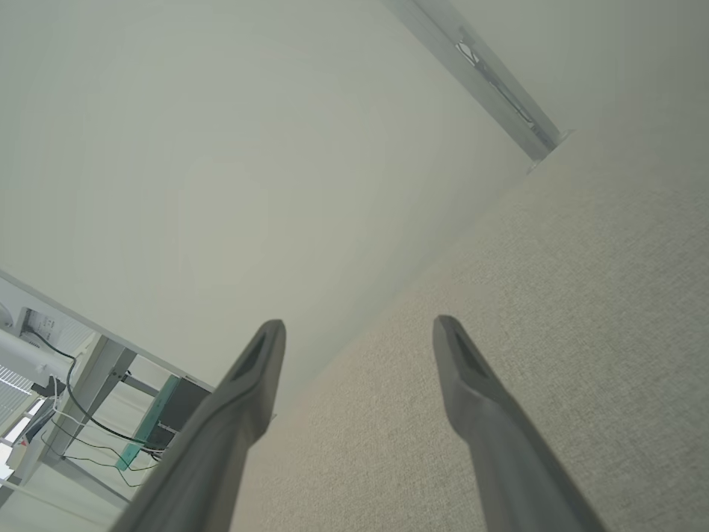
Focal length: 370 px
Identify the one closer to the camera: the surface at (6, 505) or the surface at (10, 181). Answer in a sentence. Of the surface at (10, 181) and the surface at (6, 505), the one nearer the lens is the surface at (10, 181).
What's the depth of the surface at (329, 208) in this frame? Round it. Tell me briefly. The depth of the surface at (329, 208) is 0.78 m.
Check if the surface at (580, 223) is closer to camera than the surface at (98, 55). yes
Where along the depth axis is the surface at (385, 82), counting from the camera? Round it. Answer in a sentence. Seen from the camera, the surface at (385, 82) lies at a depth of 0.67 m.
